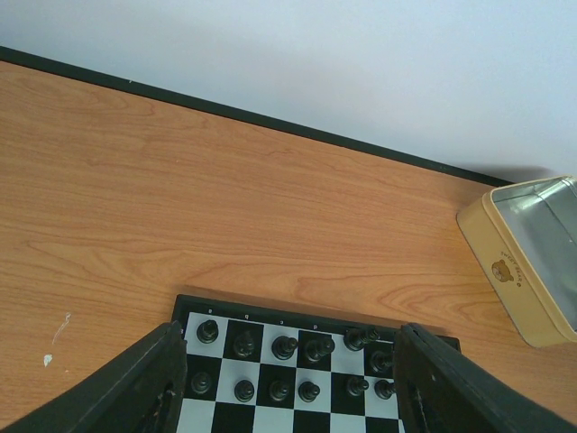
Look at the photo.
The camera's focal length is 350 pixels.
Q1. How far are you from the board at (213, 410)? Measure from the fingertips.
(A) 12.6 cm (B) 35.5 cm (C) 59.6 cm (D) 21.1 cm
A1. (D) 21.1 cm

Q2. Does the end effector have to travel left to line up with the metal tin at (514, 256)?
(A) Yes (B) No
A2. (B) No

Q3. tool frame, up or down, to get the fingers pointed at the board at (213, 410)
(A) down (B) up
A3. (A) down

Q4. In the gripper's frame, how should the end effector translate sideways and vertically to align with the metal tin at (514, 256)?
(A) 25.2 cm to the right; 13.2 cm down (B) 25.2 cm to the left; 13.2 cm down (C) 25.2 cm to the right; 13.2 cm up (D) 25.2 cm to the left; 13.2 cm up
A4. (A) 25.2 cm to the right; 13.2 cm down

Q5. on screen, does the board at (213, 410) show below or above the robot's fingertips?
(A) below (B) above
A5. (A) below

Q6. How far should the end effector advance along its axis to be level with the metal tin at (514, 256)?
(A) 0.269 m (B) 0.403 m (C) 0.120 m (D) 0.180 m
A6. (A) 0.269 m

